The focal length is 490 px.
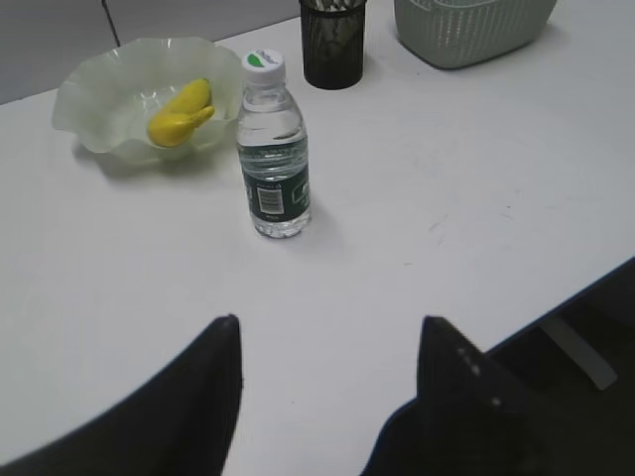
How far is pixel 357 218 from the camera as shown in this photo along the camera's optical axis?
0.476m

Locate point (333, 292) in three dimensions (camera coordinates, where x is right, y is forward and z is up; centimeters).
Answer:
(1.4, 42.1, -6.3)

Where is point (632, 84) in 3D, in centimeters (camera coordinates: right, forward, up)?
(39.0, 61.0, 16.7)

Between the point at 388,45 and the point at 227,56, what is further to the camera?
the point at 388,45

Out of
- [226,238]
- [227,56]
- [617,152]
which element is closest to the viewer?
[226,238]

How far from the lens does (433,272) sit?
43.2cm

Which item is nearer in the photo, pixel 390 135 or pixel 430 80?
pixel 390 135

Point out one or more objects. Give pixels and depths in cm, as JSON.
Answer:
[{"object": "plate", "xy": [84, 104], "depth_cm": 55.9}, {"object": "bottle", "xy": [275, 160], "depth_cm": 39.0}]

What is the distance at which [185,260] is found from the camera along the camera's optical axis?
448 millimetres

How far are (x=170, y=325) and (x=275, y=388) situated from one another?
105 mm

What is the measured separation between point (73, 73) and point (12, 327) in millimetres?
298

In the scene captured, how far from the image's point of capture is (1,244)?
46.7 cm

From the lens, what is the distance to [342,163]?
53.1 centimetres

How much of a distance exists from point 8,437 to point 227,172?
298 mm

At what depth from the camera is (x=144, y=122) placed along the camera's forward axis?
1.943 ft

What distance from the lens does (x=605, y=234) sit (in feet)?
1.492

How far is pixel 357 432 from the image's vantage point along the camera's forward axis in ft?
1.125

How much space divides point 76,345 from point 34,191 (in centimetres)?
20.5
